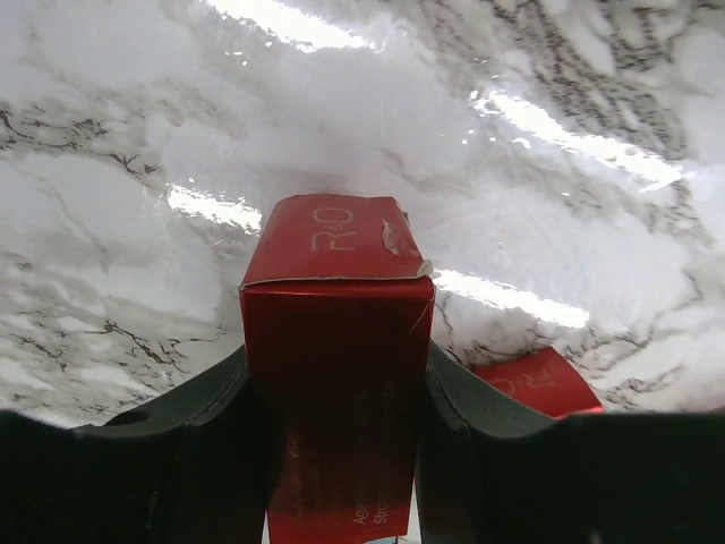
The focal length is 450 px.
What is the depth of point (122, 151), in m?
0.149
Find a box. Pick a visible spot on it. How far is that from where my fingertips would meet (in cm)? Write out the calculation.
Where the fingertips would meet: at (346, 333), depth ≈ 14.9 cm
Box: at (338, 294), depth ≈ 8.7 cm
Forward = object depth − fingertip depth = 8.7 − 14.9 = -6.2 cm
Right of the fingertips ≈ 0.1 cm
Down from the fingertips ≈ -1.6 cm
Total distance = √(forward² + right² + down²) = √((-6.2)² + 0.1² + (-1.6)²) = 6.4 cm
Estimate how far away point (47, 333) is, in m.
0.173
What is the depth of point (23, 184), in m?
0.151
